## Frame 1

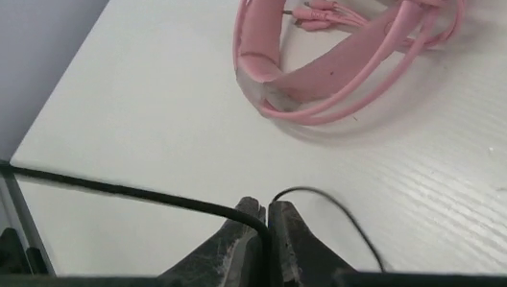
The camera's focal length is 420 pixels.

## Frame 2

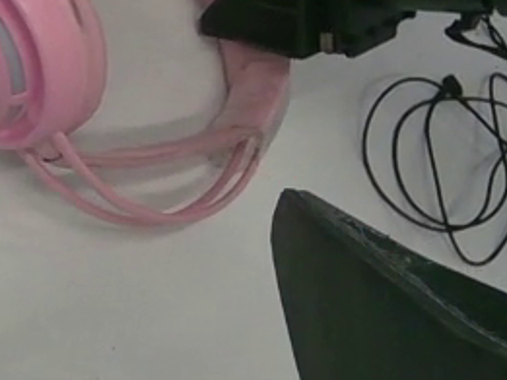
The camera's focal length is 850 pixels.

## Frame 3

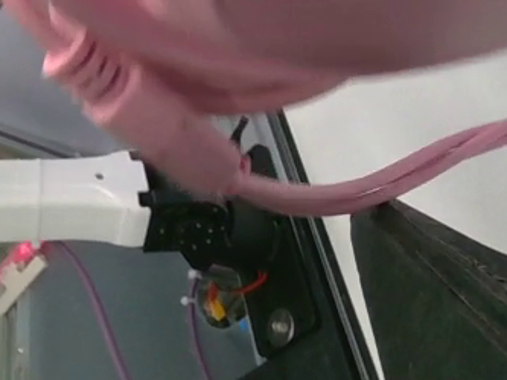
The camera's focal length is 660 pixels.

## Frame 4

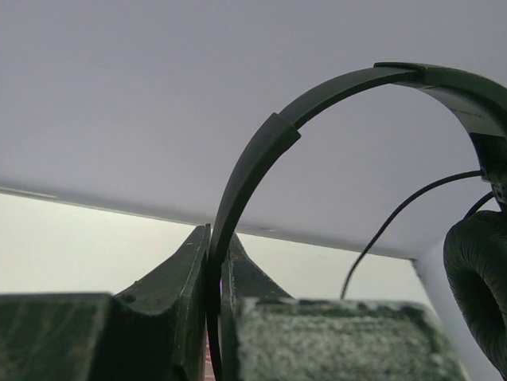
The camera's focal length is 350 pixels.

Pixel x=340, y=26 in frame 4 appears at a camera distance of 537 mm.
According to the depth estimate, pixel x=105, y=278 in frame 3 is 823 mm from the camera.
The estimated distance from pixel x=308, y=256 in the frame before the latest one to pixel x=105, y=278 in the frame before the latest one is 342 mm.
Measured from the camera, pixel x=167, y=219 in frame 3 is 518 mm away.
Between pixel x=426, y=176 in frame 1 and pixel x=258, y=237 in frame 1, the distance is 171 mm.
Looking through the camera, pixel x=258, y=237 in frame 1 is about 110 mm away.
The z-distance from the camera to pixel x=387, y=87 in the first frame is 259 mm.
